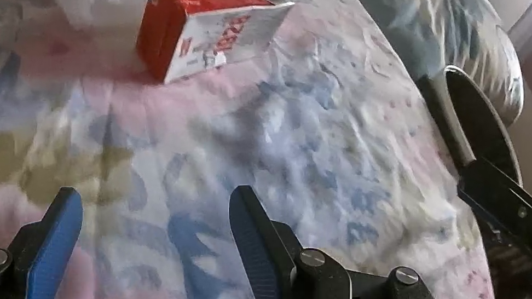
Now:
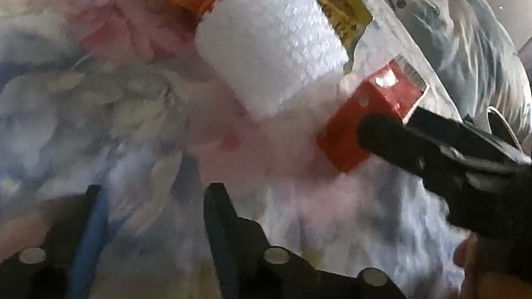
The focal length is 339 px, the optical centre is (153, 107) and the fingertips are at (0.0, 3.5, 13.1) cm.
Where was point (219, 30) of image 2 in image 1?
out of view
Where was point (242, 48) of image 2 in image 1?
out of view
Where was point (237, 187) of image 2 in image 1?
[47, 81]
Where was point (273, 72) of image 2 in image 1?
out of view
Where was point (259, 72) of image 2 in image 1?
out of view
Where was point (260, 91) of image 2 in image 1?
[74, 1]
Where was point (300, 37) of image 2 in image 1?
out of view
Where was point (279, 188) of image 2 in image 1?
[92, 86]
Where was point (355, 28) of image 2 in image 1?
out of view
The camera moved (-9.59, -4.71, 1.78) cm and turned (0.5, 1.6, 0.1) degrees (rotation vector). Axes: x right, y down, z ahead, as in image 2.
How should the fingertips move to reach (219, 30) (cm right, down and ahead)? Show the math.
In image 1: out of view, so can't triangulate
Estimated depth ≈ 15.2 cm
Right of the camera ≈ 3.1 cm
Down from the camera ≈ -3.6 cm
Offset = (right, down, depth) − fingertips = (3.1, -3.6, 15.2) − (0.0, 3.5, 13.1) = (3.1, -7.1, 2.1) cm
Would closing now pinch that exact spot? no
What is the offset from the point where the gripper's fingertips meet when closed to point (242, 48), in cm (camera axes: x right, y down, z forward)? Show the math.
In image 1: out of view, so can't triangulate
Estimated depth ≈ 14.8 cm
Right of the camera ≈ 4.1 cm
Down from the camera ≈ -2.7 cm
Offset = (right, down, depth) − fingertips = (4.1, -2.7, 14.8) − (0.0, 3.5, 13.1) = (4.1, -6.2, 1.7) cm
Would closing now pinch that exact spot? no
